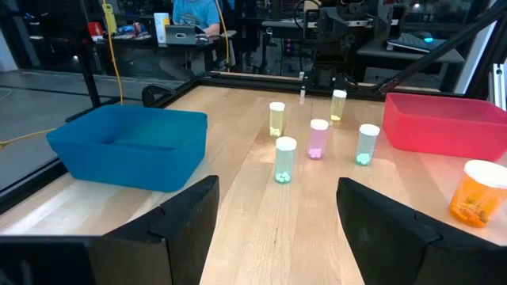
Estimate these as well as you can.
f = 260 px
Input: lateral/vertical alignment correction for the orange bottle at pixel column 479, row 197
Output: right: 23.8 centimeters / down: 9.6 centimeters
Input: Distance the end effector must still advance to come level with the orange bottle at pixel column 479, row 197?
Output: approx. 15.0 centimeters
